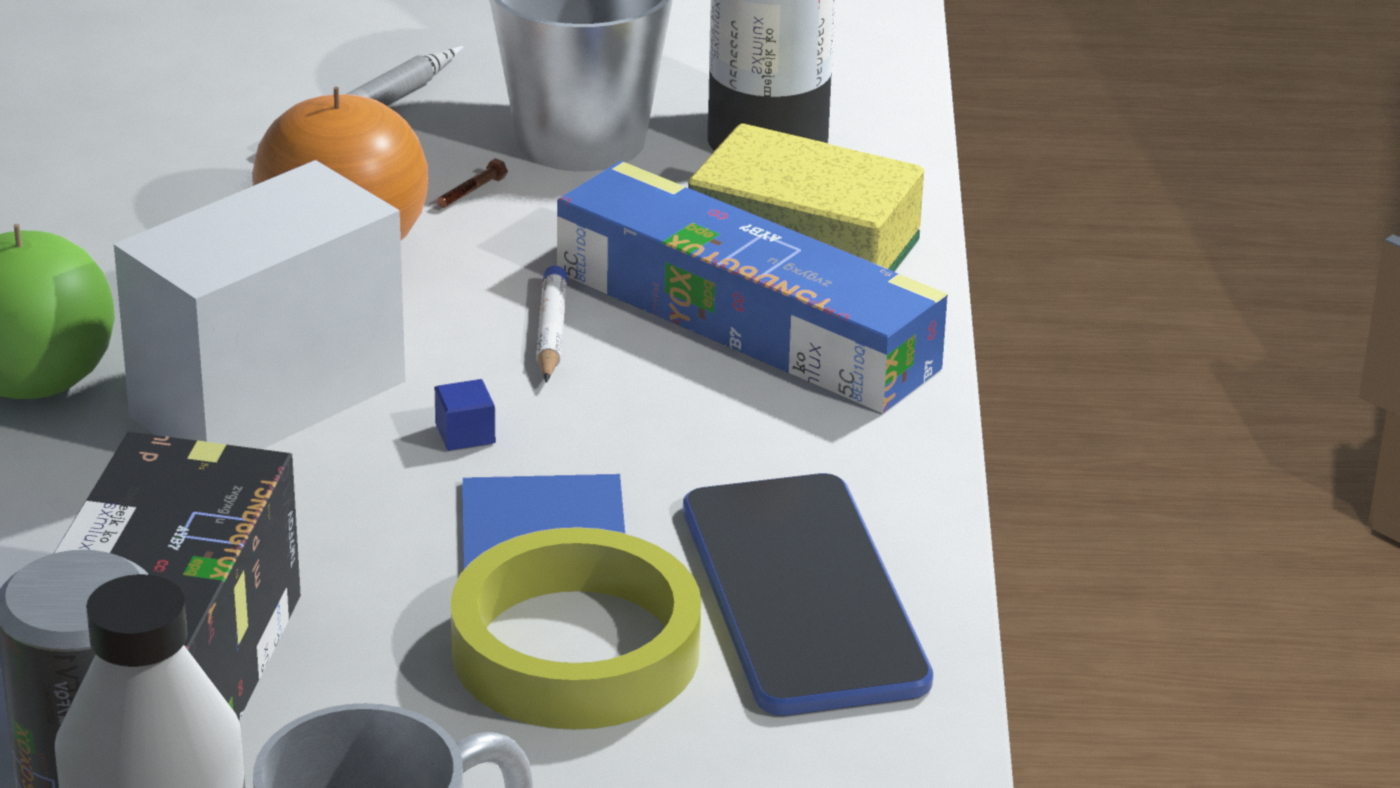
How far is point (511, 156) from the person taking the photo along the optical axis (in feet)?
5.27

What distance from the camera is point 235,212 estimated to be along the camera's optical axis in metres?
1.39

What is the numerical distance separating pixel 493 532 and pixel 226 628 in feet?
0.53

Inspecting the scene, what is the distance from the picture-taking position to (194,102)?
5.397 ft

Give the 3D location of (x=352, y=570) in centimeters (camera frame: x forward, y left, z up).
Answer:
(132.4, 14.0, -7.1)

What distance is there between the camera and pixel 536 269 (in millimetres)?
1519

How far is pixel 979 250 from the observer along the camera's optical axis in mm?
3041

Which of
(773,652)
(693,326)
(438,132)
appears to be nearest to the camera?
(773,652)

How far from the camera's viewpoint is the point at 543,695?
123.6 cm

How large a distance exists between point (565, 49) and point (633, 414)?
21.4cm

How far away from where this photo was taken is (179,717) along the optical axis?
1.02 m

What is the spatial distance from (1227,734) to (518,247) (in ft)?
3.59

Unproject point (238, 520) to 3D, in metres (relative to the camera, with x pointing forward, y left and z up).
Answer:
(1.231, 0.173, -0.047)

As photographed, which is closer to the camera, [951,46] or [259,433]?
[259,433]

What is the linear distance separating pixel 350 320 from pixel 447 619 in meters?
0.16

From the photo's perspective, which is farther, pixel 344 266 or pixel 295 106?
pixel 295 106

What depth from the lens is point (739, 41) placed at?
1568 mm

